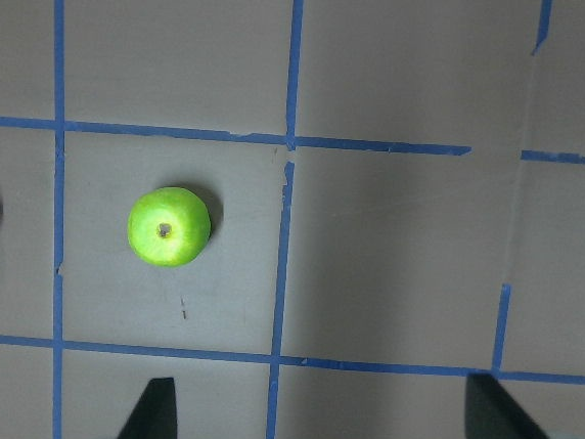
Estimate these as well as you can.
the apple at 170,218 lateral offset from the gripper axis: left 0.12 m
sensor-to-apple at 170,218 distance: 0.43 m
Image up/down needed from the gripper axis for the apple at 170,218: up
